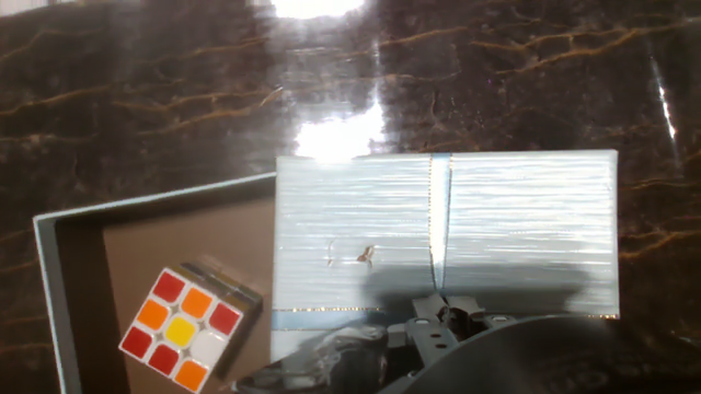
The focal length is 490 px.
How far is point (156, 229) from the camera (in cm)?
34.9
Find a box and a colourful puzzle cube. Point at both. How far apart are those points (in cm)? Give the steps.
Box: at (107, 244), depth: about 34.9 cm
Colourful puzzle cube: at (198, 306), depth: about 29.2 cm
Gap in the image plane: about 8.7 cm
Depth gap = 34.9 - 29.2 = 5.7 cm
Total distance = sqrt(gap in the image plane^2 + depth gap^2) = sqrt(8.7^2 + 5.7^2) = 10.4 cm
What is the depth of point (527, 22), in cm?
35.5
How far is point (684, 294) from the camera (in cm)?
35.0
